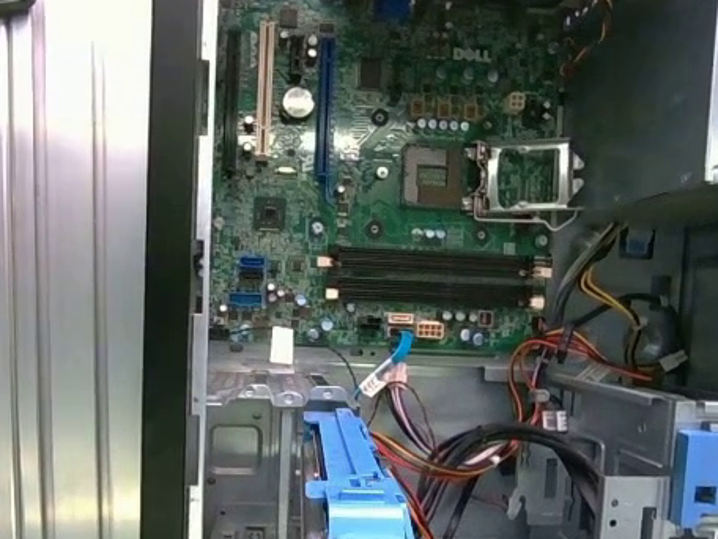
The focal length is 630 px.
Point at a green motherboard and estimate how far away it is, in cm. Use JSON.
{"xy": [350, 241], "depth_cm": 42.2}
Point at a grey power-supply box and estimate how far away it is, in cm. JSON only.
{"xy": [690, 114], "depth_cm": 30.5}
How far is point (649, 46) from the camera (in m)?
0.34
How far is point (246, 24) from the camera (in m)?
0.41
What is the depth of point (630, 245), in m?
0.45
